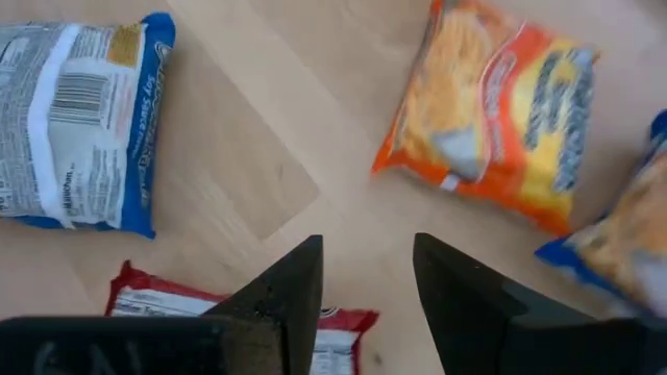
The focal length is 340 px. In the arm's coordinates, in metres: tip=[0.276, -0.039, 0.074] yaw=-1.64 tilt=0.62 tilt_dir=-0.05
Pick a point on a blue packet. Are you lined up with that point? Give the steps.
Blue packet: pixel (612, 254)
Spot straight below the gripper: (355, 261)
Error right in the picture ≈ 0.115 m
Error up in the picture ≈ 0.000 m
Picture right, in the arm's axes = (cos(yaw), sin(yaw)) = (cos(-1.64), sin(-1.64)) = (-0.069, -0.998)
Picture up, in the arm's axes = (-sin(yaw), cos(yaw)) = (0.998, -0.069)
Move = error right × picture right + error up × picture up = 0.115 × (-0.069, -0.998) + 0.000 × (0.998, -0.069) = (-0.008, -0.115) m
New position = tip + move = (0.276, -0.039) + (-0.008, -0.115) = (0.268, -0.154) m
Length of the move = √((-0.008)² + (-0.115)²) = 0.115 m
Lined up (within 0.02 m)? 0.115 ≥ 0.02, so no
